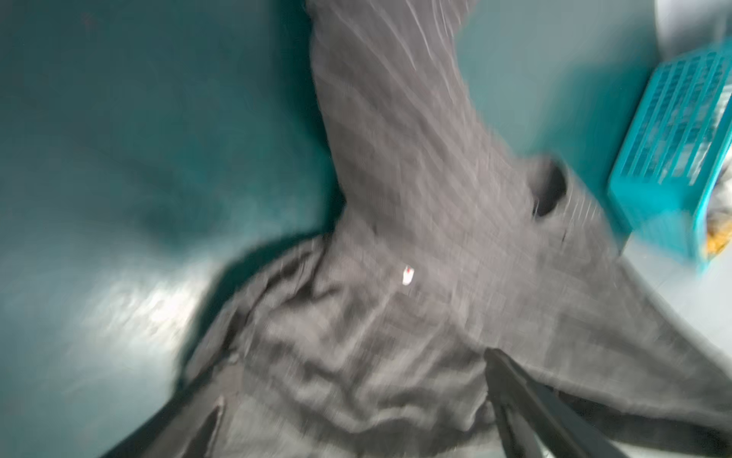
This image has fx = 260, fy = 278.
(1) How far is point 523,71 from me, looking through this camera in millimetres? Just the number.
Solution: 230
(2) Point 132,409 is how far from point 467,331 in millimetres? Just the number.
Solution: 235
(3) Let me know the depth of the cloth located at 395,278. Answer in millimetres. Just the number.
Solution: 178
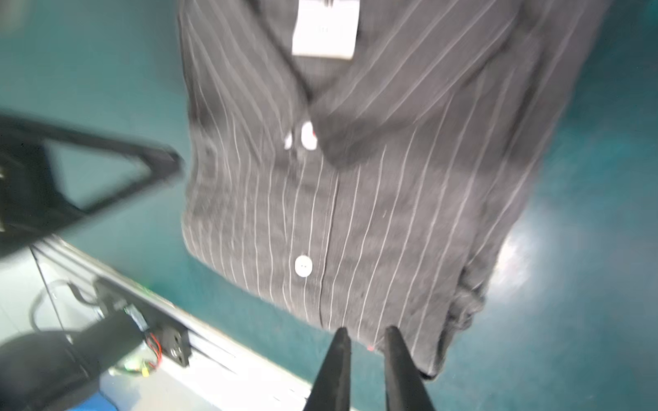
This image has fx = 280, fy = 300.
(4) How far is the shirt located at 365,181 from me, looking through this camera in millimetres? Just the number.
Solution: 149
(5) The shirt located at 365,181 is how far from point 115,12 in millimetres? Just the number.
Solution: 286
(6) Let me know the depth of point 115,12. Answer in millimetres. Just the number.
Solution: 265
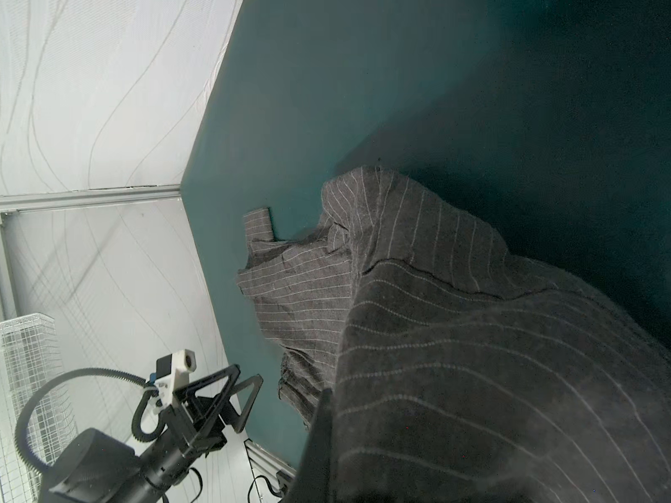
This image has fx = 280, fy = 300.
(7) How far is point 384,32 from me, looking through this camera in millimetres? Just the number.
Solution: 247
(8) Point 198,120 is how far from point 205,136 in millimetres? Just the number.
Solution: 45
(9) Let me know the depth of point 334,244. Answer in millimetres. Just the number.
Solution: 327
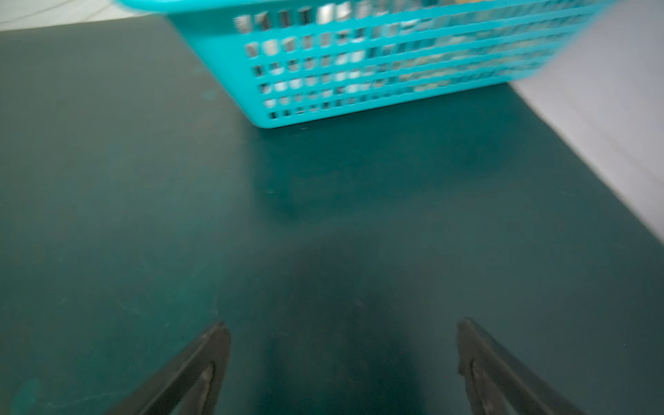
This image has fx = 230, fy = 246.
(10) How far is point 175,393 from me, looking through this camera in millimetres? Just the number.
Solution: 69
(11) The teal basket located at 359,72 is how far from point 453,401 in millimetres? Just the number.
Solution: 202
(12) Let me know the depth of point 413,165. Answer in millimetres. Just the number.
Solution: 193
